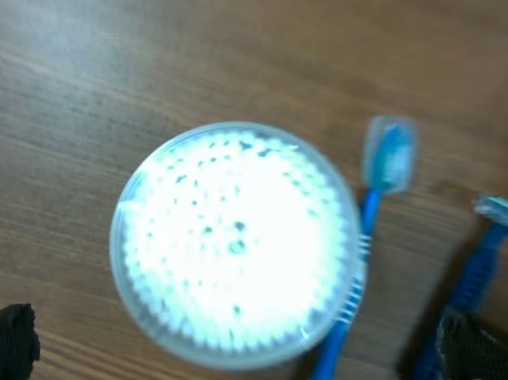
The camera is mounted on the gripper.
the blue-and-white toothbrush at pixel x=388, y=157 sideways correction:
70 mm to the right.
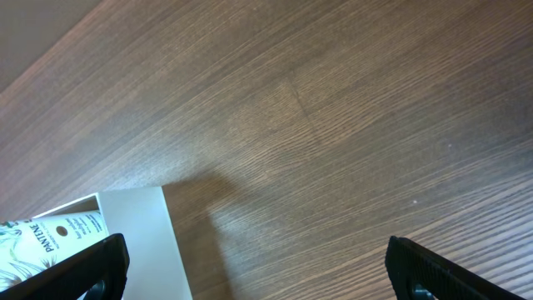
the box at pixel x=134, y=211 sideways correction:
152 mm to the left.
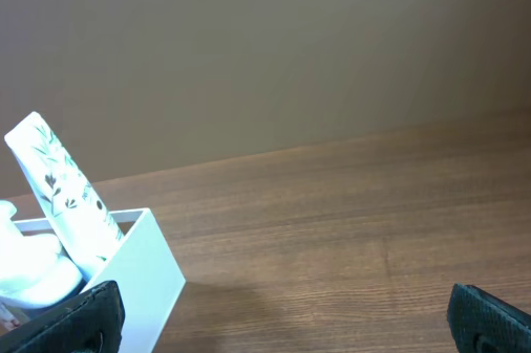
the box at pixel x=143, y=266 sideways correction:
141 mm to the left.
